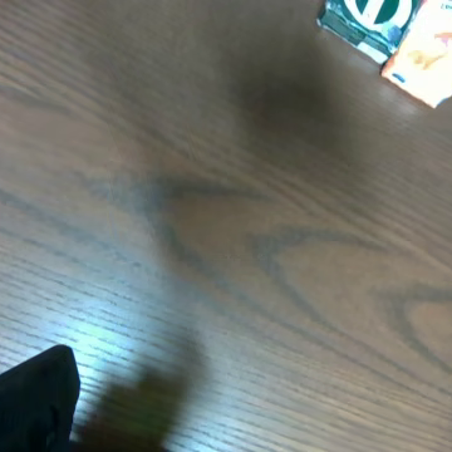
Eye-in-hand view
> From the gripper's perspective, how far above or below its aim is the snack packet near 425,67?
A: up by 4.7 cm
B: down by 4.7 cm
A
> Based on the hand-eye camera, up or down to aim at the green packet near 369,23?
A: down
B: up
B
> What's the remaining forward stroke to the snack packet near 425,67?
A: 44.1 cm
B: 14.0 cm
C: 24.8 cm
C
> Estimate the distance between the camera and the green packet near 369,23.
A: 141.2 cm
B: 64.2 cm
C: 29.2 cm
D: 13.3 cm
C
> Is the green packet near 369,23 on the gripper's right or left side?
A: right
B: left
A
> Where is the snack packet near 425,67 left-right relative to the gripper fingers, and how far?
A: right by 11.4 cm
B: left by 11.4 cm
A
